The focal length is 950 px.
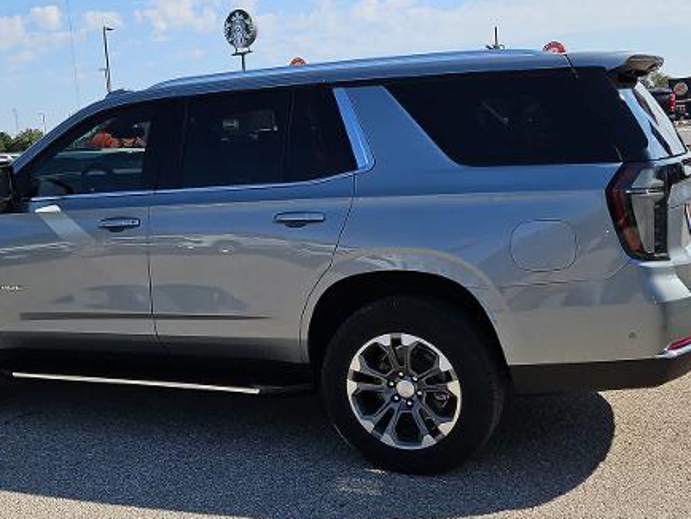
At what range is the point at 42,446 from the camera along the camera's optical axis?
5043mm

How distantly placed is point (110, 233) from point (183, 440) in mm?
1180

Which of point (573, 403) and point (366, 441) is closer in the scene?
point (366, 441)

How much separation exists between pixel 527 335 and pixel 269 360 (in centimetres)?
130

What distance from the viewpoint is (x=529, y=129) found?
4224mm

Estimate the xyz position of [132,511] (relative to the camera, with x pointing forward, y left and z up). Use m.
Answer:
(4.13, 0.93, -1.11)

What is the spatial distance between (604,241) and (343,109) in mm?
1384

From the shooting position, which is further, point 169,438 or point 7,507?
point 169,438

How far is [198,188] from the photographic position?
4.79 meters

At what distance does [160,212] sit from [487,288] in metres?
1.73

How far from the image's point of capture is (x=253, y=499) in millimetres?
4234

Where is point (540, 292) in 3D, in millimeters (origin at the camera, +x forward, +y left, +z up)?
(4119, -831, -139)

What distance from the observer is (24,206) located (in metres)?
5.20

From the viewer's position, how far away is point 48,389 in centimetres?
624

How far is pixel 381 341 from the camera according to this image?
4.38 metres

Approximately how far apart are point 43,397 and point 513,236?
343 centimetres

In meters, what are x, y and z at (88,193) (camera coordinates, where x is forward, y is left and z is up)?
(5.09, 1.40, 0.36)

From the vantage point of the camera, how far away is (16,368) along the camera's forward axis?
17.6 ft

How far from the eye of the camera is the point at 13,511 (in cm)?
415

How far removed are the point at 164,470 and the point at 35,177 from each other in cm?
184

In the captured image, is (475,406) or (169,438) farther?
(169,438)
